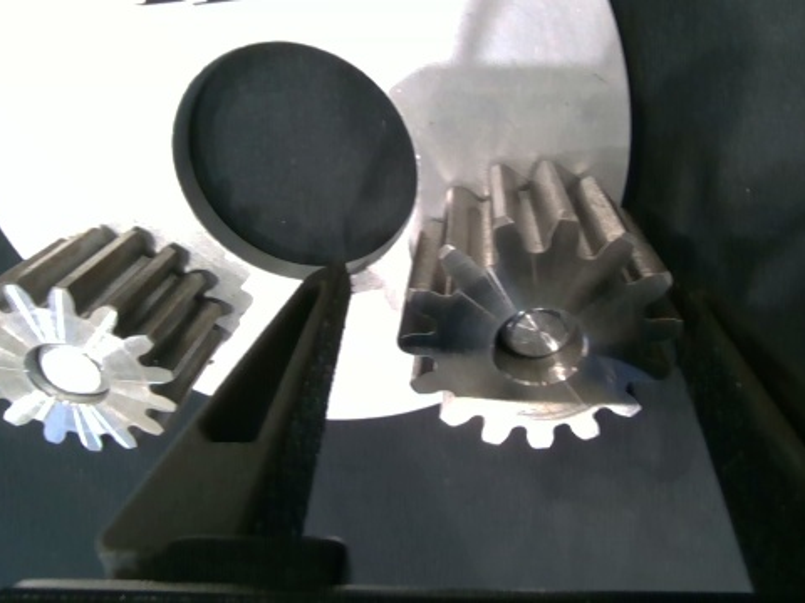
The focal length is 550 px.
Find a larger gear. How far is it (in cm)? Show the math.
Location: (539, 315)
Opposite edges: (418, 248), (643, 365)
Size in the image = √((643 − 418)² + (365 − 248)²) = 254 px
Actual size ≈ 5.0 cm
Depth = focal length × actual size / size in the image = 550 × 5.0 / 254 = 10.8 cm
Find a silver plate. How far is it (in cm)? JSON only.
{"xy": [66, 74], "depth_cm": 10.6}
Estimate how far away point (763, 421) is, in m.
0.08
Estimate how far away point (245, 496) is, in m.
0.07
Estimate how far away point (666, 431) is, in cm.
17.1
